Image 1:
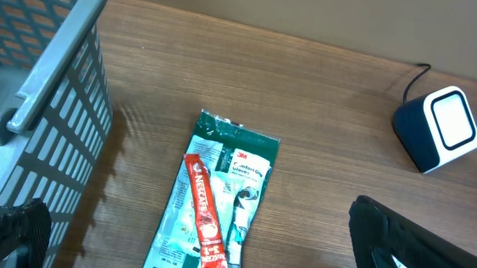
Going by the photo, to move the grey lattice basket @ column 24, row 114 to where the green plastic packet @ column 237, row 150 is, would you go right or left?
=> right
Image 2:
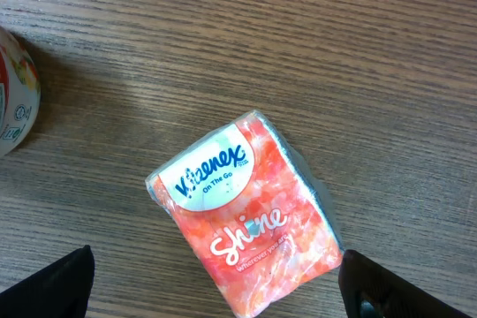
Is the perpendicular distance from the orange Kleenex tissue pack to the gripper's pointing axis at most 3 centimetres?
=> Yes.
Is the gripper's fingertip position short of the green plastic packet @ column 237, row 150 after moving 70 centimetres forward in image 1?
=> No.
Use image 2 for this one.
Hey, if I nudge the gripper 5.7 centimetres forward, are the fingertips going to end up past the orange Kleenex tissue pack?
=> Yes.
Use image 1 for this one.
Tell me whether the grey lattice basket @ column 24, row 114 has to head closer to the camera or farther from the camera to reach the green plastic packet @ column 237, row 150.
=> farther
